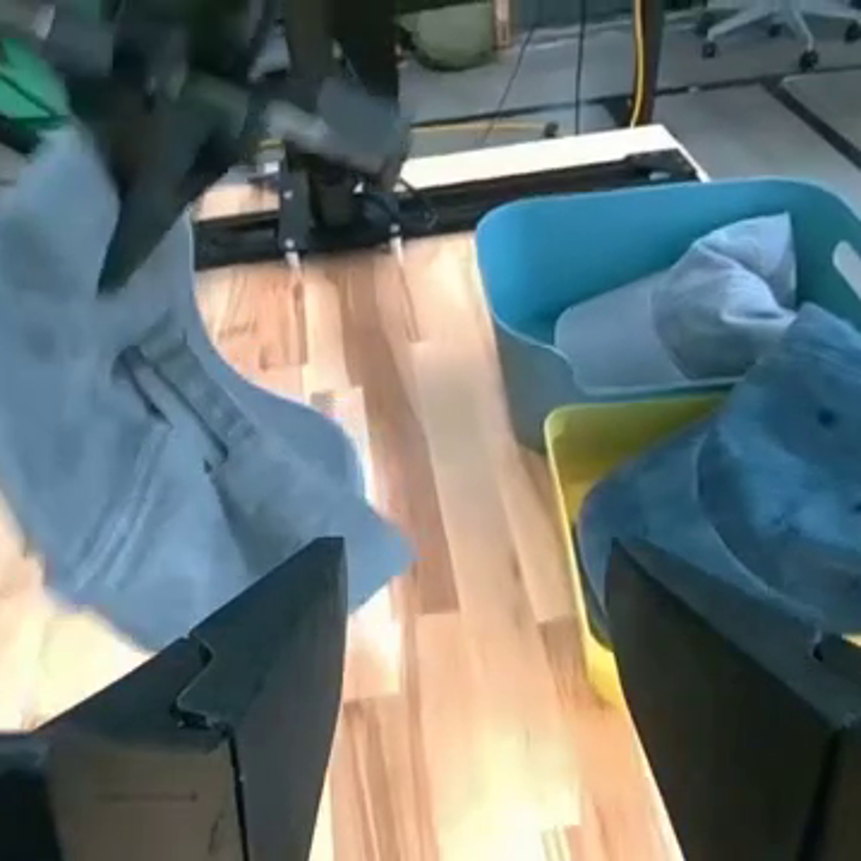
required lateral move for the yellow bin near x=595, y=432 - right
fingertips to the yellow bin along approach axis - 15.6 inches
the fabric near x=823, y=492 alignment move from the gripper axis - right by 8.2 inches / down by 4.7 inches
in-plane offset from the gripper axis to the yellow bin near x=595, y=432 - right by 4.4 inches / down by 5.1 inches
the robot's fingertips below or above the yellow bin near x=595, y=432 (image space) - below
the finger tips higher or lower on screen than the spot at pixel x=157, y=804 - higher
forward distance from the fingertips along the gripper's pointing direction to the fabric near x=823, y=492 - 11.0 inches
